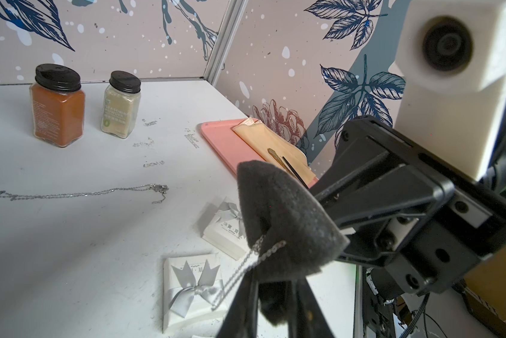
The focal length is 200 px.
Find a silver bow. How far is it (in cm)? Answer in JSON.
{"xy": [208, 288], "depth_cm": 26.6}
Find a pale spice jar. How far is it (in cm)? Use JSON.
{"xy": [122, 98], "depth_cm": 33.9}
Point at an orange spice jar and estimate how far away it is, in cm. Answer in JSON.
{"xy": [58, 96], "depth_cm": 27.1}
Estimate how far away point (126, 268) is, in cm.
25.6
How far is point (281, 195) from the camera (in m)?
0.081
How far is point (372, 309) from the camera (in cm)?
41.0
